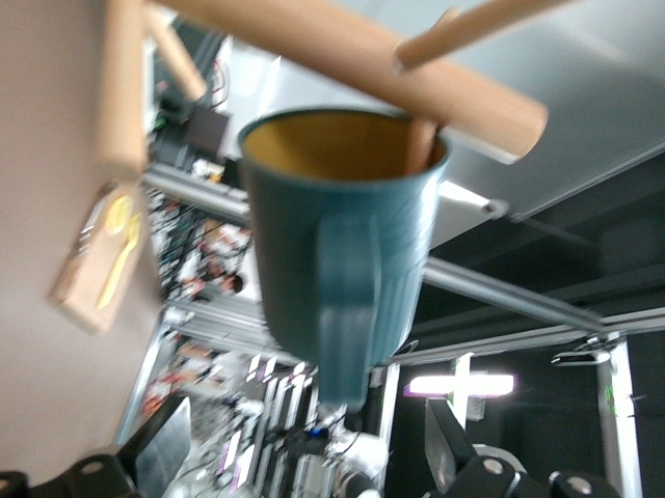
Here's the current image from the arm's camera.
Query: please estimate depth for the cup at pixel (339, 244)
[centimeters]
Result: The cup at pixel (339, 244) sits about 13.2 cm away.
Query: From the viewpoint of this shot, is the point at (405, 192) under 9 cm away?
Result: No.
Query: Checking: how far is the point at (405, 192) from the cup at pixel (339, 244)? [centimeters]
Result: That's roughly 3.0 cm.
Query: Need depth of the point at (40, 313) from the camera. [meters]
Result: Somewhere near 0.491 m.
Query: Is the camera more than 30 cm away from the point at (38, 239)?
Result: Yes.
